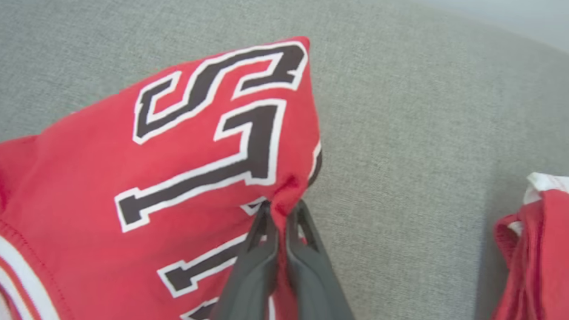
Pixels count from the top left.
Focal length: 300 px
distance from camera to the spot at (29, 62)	22 centimetres.
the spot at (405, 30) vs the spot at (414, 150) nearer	The spot at (414, 150).
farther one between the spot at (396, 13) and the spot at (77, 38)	The spot at (396, 13).
